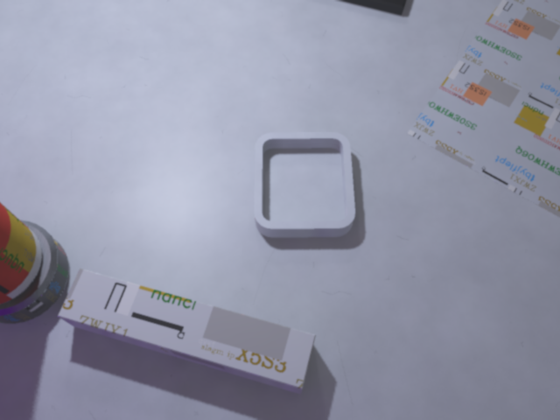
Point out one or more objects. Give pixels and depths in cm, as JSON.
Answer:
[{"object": "box", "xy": [189, 330], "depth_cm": 41.0}, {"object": "tray", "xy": [304, 185], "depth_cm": 50.3}]

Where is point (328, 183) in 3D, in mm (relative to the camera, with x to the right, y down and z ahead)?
(46, -26, 504)

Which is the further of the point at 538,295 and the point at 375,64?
the point at 375,64

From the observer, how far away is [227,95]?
55.2 centimetres

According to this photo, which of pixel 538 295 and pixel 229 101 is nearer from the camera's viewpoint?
pixel 538 295

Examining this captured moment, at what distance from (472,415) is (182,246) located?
28.2cm

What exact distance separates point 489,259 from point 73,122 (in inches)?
16.86

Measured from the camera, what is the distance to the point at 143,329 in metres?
0.411

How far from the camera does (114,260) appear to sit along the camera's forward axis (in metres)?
0.474

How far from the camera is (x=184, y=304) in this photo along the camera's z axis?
0.419 metres

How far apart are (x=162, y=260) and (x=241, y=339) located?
11.6 centimetres

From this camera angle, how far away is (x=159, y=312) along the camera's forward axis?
416 mm

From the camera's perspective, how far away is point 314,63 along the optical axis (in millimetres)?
570

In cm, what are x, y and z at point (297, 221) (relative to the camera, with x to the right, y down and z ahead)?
(1.6, 1.0, 46.8)

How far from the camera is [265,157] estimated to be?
20.34 inches

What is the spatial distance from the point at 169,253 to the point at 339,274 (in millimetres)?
155

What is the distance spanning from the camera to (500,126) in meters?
0.535
